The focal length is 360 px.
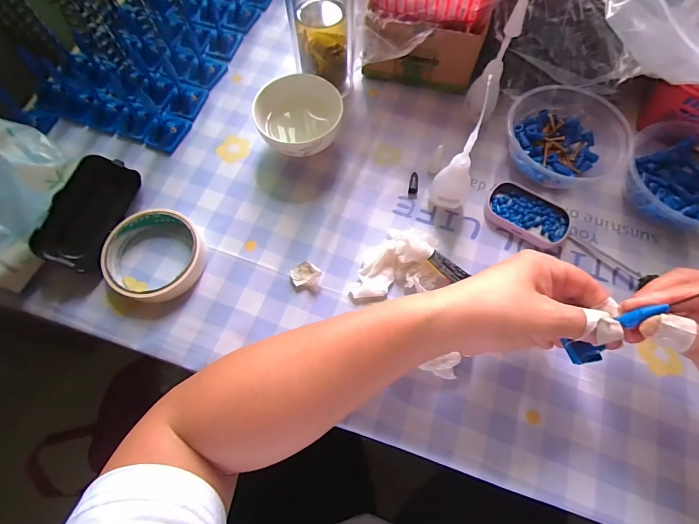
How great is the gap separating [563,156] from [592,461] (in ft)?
0.94

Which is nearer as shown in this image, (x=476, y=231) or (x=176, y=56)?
(x=476, y=231)

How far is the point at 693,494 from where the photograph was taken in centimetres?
27.5

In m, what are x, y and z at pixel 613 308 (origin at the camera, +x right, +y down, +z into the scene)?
(0.183, 0.032, 0.248)

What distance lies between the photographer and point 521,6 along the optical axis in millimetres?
306

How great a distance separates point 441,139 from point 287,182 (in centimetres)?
17.7

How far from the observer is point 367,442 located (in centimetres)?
59.6

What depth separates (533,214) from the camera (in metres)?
0.36

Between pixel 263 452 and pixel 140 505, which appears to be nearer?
pixel 140 505

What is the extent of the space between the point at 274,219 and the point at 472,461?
0.912ft

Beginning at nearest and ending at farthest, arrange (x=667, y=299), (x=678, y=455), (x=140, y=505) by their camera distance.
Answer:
(x=140, y=505)
(x=667, y=299)
(x=678, y=455)

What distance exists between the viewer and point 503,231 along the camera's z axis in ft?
1.18

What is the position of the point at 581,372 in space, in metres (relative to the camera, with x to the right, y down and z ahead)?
(0.198, 0.095, 0.307)

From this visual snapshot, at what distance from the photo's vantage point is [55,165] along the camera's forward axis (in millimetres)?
334

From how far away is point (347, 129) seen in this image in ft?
1.33

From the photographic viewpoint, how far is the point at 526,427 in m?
0.29

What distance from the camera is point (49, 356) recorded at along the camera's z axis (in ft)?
0.58

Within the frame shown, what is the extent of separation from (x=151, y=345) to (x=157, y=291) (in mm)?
48

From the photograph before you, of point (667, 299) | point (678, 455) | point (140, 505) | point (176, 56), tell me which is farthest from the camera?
point (176, 56)

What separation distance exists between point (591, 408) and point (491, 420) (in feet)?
0.27

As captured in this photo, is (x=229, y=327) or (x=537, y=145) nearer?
(x=229, y=327)

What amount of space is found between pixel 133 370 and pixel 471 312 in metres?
0.28

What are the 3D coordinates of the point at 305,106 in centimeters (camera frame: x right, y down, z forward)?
(-4.5, -16.0, 36.8)
